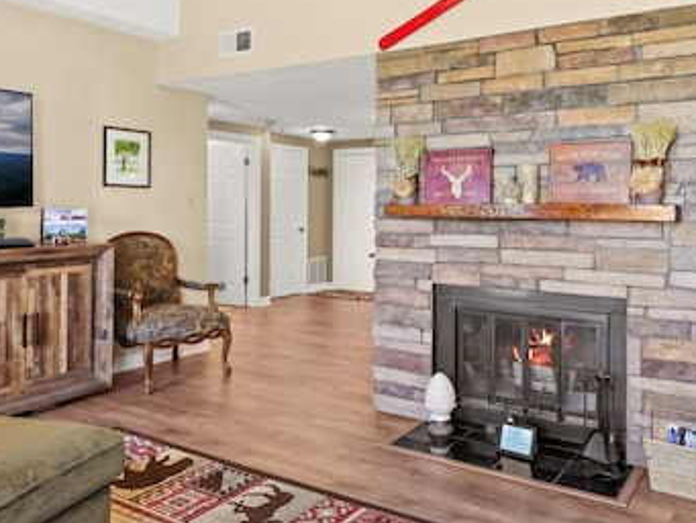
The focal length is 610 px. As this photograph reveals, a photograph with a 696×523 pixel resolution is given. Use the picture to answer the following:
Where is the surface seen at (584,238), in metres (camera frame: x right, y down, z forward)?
(1.21, -0.12, 2.96)

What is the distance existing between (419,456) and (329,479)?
1.57 feet

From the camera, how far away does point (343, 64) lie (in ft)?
12.9

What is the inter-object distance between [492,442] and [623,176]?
1517 mm

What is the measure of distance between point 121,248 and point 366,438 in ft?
8.17

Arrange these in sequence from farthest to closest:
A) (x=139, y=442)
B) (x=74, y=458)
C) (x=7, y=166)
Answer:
(x=7, y=166) > (x=139, y=442) > (x=74, y=458)

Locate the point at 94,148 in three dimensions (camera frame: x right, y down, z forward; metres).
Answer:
(-1.83, -0.85, 4.60)

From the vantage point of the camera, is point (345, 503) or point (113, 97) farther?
point (113, 97)

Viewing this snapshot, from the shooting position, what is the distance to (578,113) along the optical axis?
2892 millimetres

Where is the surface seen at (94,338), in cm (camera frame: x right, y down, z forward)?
(-163, 47, 426)

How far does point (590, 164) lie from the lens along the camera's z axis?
9.40ft

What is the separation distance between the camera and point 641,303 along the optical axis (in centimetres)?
282

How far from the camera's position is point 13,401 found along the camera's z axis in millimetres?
3850

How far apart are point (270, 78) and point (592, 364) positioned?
9.87 ft

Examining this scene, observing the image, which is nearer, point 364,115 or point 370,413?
point 370,413

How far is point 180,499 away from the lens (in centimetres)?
277

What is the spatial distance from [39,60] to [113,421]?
8.02ft

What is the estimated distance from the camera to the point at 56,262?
401 cm

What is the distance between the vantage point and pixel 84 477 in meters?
2.14

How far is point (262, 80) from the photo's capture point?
15.1 feet

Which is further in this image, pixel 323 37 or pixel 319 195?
pixel 319 195

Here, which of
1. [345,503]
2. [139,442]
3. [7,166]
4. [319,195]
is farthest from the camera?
[319,195]

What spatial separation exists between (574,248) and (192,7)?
3422 mm
